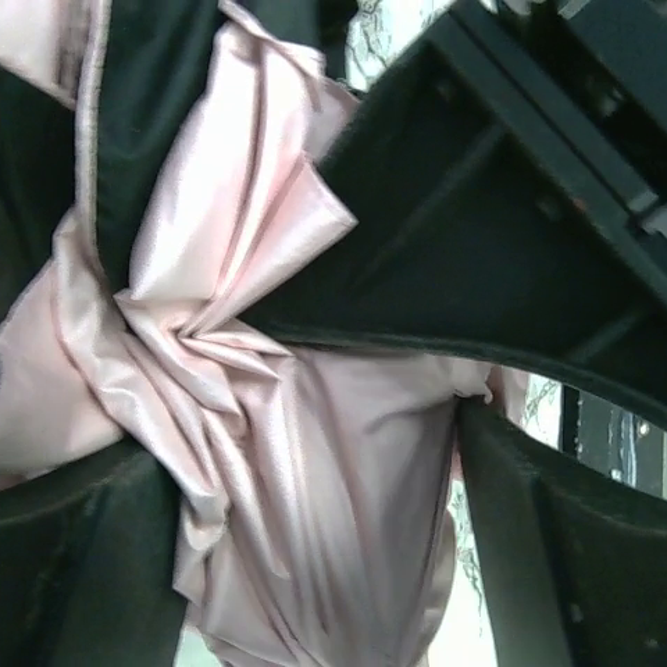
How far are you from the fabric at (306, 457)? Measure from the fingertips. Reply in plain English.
From the end effector fingertips to the fabric at (306, 457) it is 0.034 metres.
